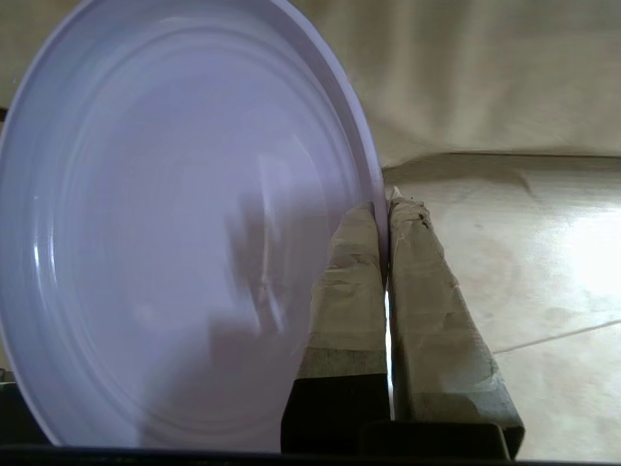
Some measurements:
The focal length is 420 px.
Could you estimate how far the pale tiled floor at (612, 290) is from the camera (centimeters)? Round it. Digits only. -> 53
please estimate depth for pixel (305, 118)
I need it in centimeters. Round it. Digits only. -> 15
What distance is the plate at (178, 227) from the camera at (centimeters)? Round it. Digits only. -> 19
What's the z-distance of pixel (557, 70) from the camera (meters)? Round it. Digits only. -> 0.25
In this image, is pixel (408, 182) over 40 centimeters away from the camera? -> yes
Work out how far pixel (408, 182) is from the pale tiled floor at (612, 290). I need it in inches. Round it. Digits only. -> 13
